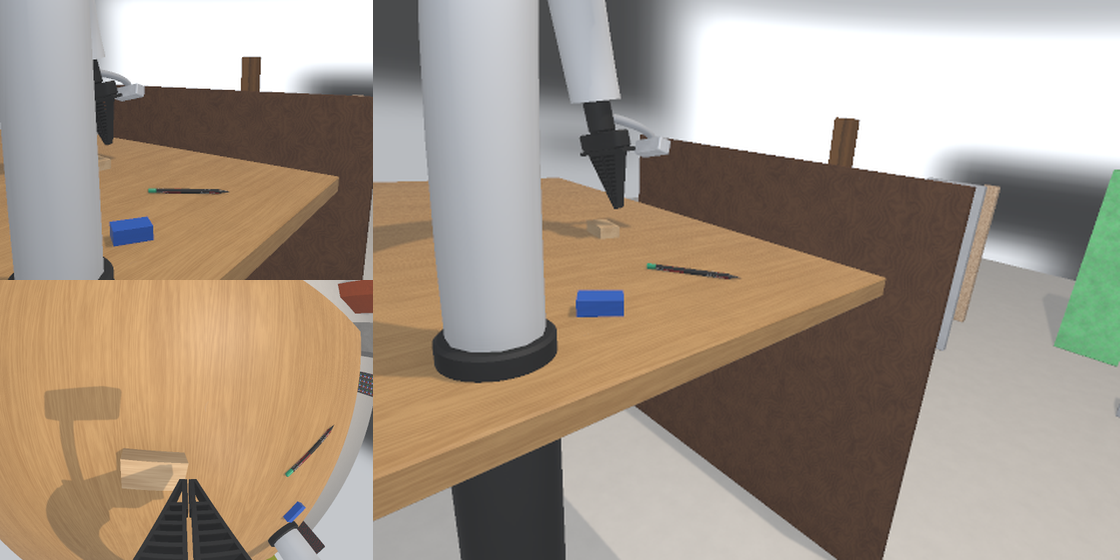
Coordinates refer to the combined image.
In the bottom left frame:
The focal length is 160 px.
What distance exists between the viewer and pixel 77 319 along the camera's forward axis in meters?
0.091

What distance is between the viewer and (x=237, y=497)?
19.1cm

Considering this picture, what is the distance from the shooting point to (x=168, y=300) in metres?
0.102

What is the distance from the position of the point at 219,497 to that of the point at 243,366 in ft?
0.500

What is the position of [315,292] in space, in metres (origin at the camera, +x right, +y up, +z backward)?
(0.171, 0.169, -0.116)

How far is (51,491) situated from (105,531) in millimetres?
94

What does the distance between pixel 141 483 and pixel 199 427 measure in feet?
0.236

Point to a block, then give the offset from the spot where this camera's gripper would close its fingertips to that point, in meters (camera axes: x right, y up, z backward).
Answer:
[152, 469], offset (-0.029, 0.003, -0.024)

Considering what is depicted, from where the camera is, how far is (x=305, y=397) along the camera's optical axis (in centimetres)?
16.2

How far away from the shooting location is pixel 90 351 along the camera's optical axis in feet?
0.337

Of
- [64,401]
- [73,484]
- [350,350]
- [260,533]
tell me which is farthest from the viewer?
[260,533]

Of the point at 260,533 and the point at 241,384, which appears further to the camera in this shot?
the point at 260,533

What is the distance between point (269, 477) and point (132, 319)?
238 mm

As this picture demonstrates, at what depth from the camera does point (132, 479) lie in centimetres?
12.7

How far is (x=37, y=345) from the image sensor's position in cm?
8.6

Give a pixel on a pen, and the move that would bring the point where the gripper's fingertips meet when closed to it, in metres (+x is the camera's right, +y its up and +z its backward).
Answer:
[309, 453], offset (0.186, -0.007, -0.088)

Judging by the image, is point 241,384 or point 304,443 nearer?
point 241,384

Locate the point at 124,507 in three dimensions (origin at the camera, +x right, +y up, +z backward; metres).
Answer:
(-0.072, -0.102, -0.159)

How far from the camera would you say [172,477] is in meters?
0.134
